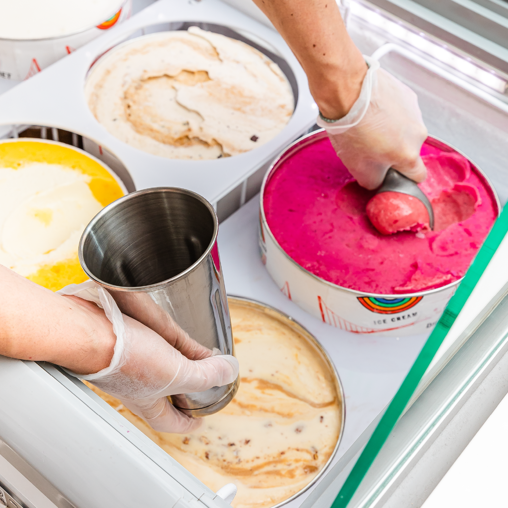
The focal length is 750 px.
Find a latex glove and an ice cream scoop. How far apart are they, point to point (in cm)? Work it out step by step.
Latex glove: pixel (152, 366), depth ~ 54.1 cm
Ice cream scoop: pixel (399, 206), depth ~ 71.7 cm
Offset in the image plane ~ 24.8 cm
Depth offset = 71.7 - 54.1 = 17.6 cm
Distance = sqrt(offset in the image plane**2 + depth offset**2) = sqrt(24.8**2 + 17.6**2) = 30.4 cm
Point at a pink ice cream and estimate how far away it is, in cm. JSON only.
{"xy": [353, 240], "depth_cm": 74.4}
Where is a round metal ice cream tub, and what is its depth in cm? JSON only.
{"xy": [350, 299], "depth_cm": 71.0}
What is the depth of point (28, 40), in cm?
90.6
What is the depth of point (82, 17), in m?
0.948
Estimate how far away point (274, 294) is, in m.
0.799
